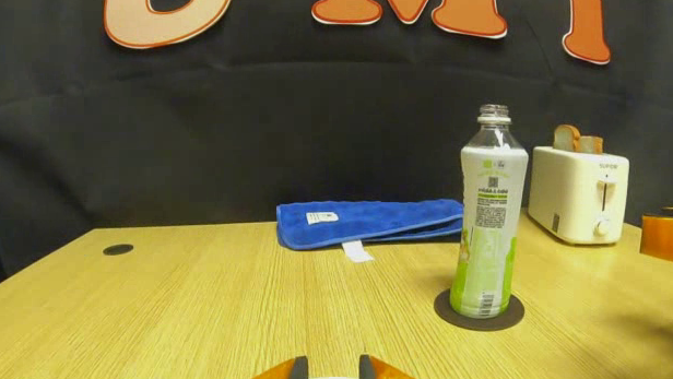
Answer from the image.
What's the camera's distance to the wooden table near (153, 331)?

Around 0.279 m.

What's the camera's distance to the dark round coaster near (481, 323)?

Around 0.286 m.

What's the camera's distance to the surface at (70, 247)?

Around 0.490 m.

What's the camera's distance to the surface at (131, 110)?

Around 0.540 m.

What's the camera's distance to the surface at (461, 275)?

Around 0.313 m.

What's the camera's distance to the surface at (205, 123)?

Around 0.575 m.

